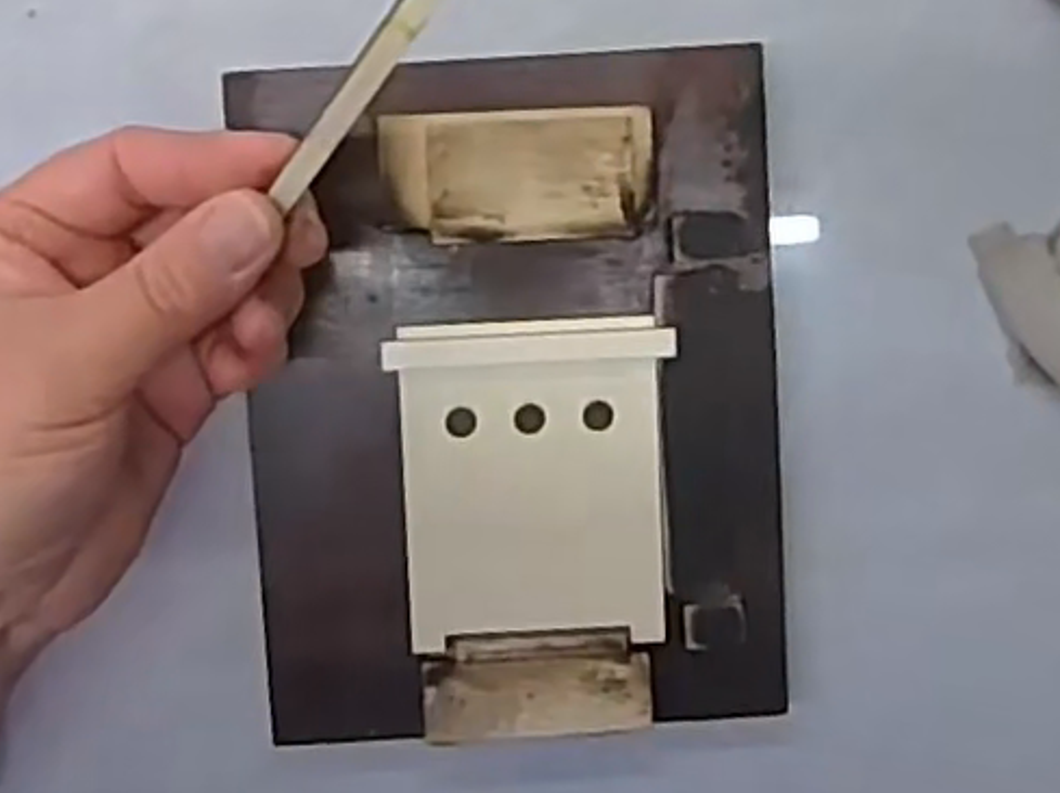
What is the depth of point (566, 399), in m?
0.345
